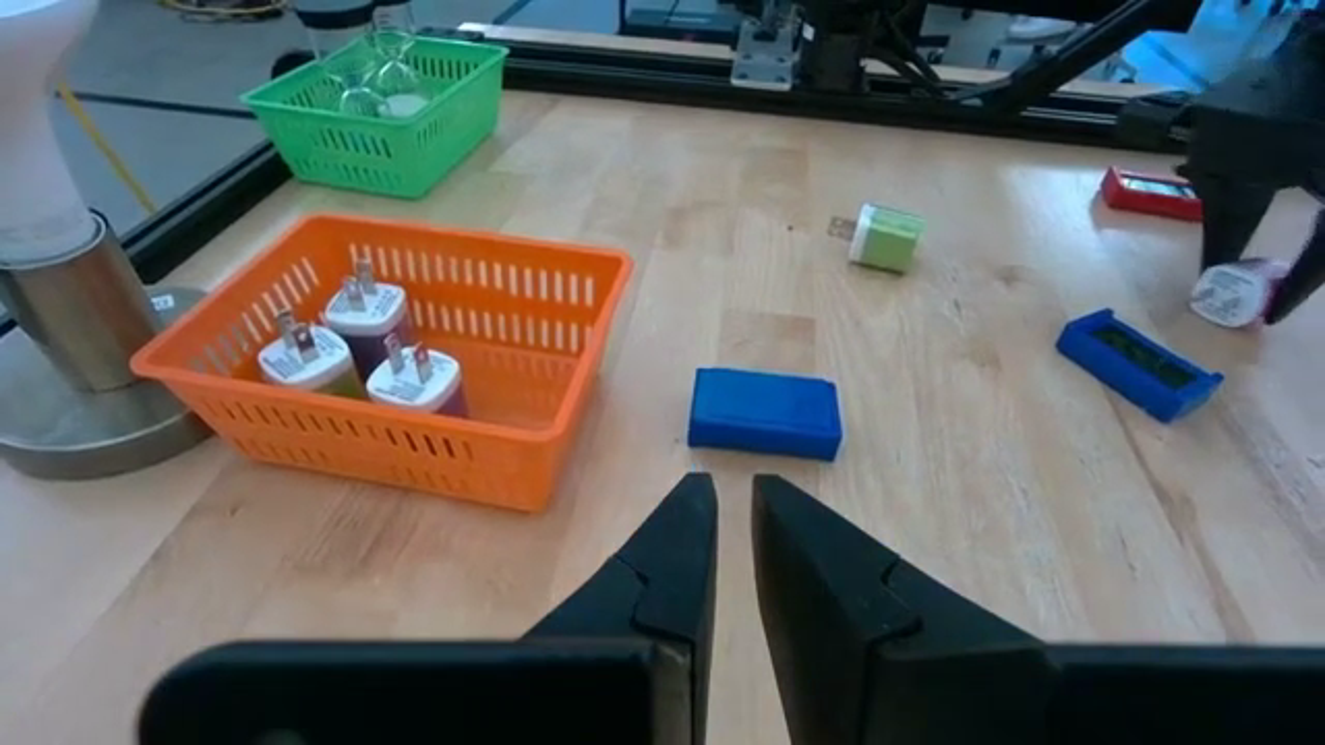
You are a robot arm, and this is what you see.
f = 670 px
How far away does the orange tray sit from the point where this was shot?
Approx. 0.302 metres.
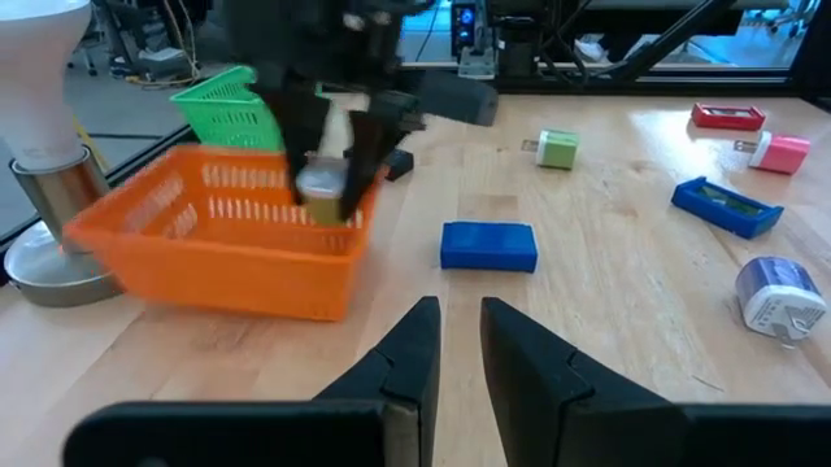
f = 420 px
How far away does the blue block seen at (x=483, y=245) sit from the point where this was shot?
Approx. 0.276 metres.
